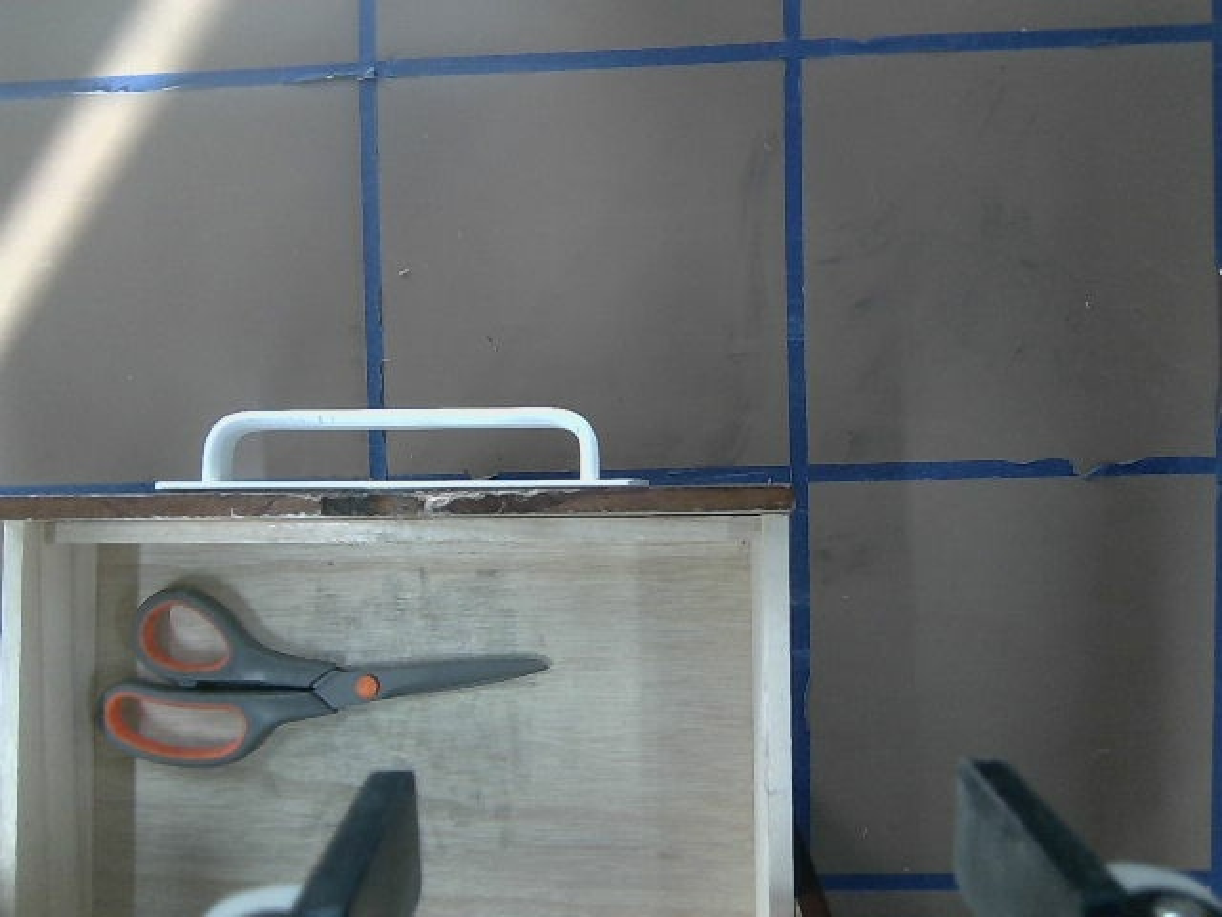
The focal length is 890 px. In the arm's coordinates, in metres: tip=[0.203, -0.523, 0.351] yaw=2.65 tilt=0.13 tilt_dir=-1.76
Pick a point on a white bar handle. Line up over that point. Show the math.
White bar handle: at (239, 425)
Going straight down, the gripper lands at: (668, 602)
Error right in the picture ~ -0.175 m
Error up in the picture ~ 0.081 m
Picture right, in the arm's axes = (cos(yaw), sin(yaw)) = (cos(2.65), sin(2.65)) = (-0.882, 0.472)
Picture up, in the arm's axes = (-sin(yaw), cos(yaw)) = (-0.472, -0.882)
Move = error right * picture right + error up * picture up = -0.175 * (-0.882, 0.472) + 0.081 * (-0.472, -0.882) = (0.116, -0.154) m
New position = tip + move = (0.203, -0.523) + (0.116, -0.154) = (0.319, -0.677) m
Distance to move = sqrt(0.116**2 + (-0.154)**2) = 0.193 m
Lined up already (within 0.02 m)? 0.193 >= 0.02, so no
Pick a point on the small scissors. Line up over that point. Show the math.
Small scissors: at (260, 688)
Going straight down, the gripper lands at: (668, 602)
Error right in the picture ~ -0.181 m
Error up in the picture ~ -0.035 m
Picture right, in the arm's axes = (cos(yaw), sin(yaw)) = (cos(2.65), sin(2.65)) = (-0.882, 0.472)
Picture up, in the arm's axes = (-sin(yaw), cos(yaw)) = (-0.472, -0.882)
Move = error right * picture right + error up * picture up = -0.181 * (-0.882, 0.472) + (-0.035) * (-0.472, -0.882) = (0.176, -0.055) m
New position = tip + move = (0.203, -0.523) + (0.176, -0.055) = (0.379, -0.578) m
Distance to move = sqrt(0.176**2 + (-0.055)**2) = 0.184 m
Lined up already (within 0.02 m)? 0.184 >= 0.02, so no
